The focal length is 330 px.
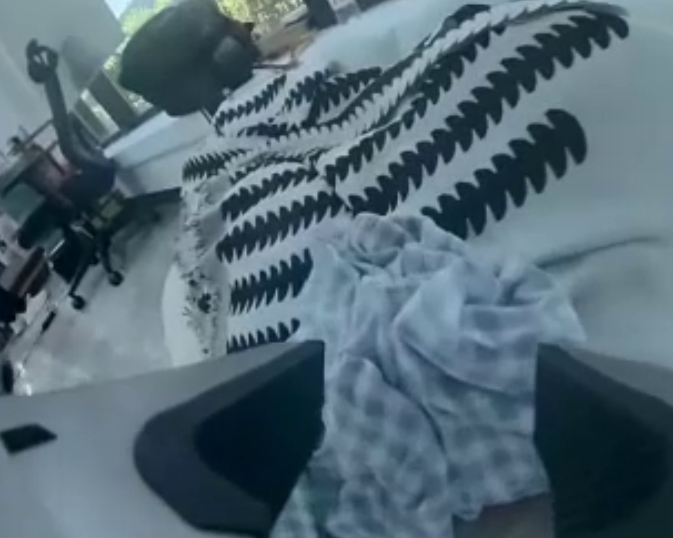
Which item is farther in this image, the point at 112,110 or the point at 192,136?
the point at 112,110

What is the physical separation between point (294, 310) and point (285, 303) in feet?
0.046

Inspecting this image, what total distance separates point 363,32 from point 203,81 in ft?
1.915

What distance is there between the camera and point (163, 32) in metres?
0.746

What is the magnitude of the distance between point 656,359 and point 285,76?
1.775 ft

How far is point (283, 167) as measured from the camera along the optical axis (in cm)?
42.2

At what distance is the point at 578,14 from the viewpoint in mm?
161

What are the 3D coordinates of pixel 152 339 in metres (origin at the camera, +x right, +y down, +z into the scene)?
(-0.615, 0.249, 1.133)

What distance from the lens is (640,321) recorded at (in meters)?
0.151

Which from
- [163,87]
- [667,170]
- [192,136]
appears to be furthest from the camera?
[192,136]

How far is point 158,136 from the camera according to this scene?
3.852 feet

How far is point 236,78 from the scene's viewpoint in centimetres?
82.2

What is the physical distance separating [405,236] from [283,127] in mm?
312

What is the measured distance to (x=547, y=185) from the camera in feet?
0.601

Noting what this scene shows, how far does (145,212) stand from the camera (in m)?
1.745

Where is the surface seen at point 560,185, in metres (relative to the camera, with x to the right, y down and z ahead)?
(0.142, -0.048, 0.178)

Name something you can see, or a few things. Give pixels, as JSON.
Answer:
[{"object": "checked cloth", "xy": [425, 392]}]

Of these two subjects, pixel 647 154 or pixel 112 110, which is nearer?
pixel 647 154
